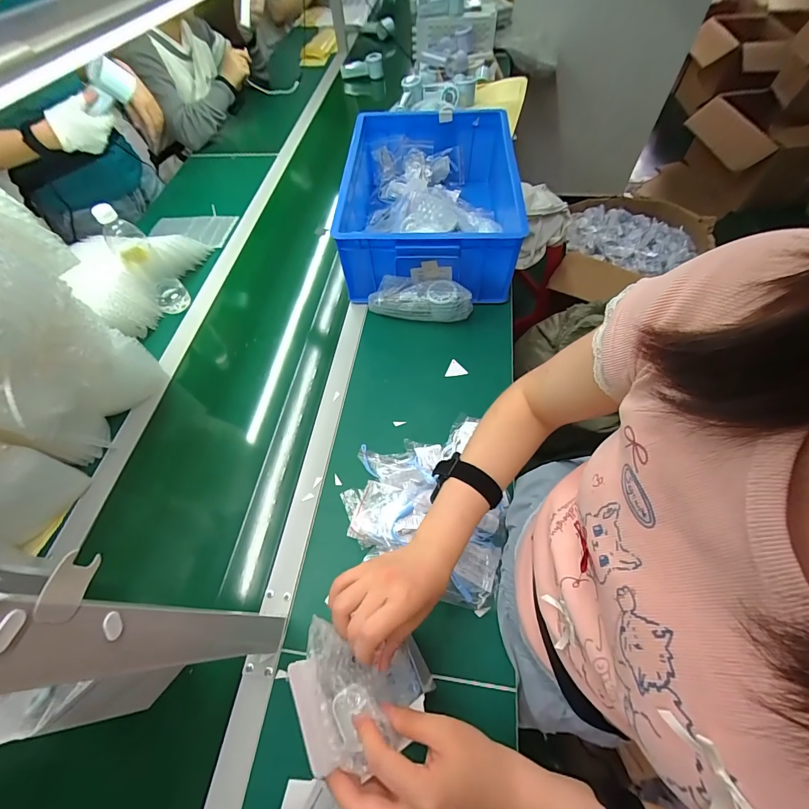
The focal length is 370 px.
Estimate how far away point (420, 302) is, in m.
0.708
